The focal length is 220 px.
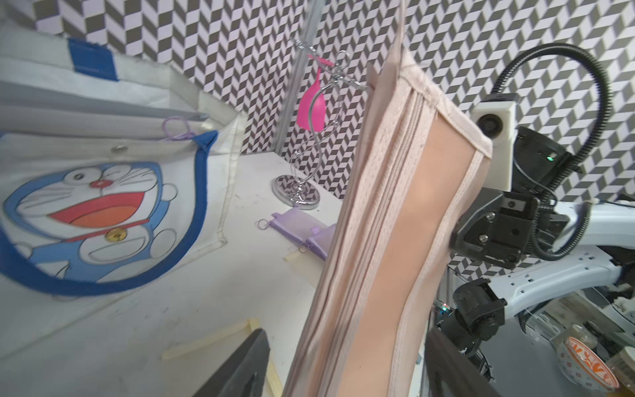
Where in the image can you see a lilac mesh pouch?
(299,221)

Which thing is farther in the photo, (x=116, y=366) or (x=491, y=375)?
(x=491, y=375)

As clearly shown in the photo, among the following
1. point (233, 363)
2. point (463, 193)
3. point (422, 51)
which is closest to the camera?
point (233, 363)

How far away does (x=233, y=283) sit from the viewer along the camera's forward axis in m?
0.386

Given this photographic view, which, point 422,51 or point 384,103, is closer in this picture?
point 384,103

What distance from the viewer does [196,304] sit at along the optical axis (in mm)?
337

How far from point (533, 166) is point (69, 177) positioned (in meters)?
0.465

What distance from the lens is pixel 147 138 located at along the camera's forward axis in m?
0.236

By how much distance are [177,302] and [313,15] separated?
31.18 inches

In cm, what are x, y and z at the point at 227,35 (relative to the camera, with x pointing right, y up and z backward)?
(-24.2, 38.1, -53.0)

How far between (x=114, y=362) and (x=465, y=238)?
0.399 meters

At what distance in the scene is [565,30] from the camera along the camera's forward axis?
48.0 centimetres

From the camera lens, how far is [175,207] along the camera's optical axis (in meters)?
0.303

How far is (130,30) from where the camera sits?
0.392 m

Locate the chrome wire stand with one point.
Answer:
(297,194)

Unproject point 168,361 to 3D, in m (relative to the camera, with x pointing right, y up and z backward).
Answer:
(-0.199, -0.180, -0.273)

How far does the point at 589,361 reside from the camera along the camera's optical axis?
49.5cm

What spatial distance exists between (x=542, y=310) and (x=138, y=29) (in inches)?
44.35

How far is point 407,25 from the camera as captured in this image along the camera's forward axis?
0.597 m
